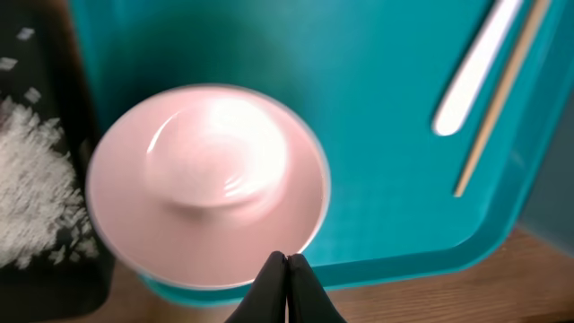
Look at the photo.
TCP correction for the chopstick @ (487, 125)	146 millimetres right / 4 millimetres up
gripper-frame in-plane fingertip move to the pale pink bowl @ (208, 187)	49 millimetres left / 22 millimetres down
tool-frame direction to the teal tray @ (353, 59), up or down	Up
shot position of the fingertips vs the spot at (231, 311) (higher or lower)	Higher
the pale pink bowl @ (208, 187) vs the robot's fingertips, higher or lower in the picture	Higher
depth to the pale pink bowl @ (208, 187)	182 millimetres
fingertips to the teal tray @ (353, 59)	134 millimetres
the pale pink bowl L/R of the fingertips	Left
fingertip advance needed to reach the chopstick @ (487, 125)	131 millimetres
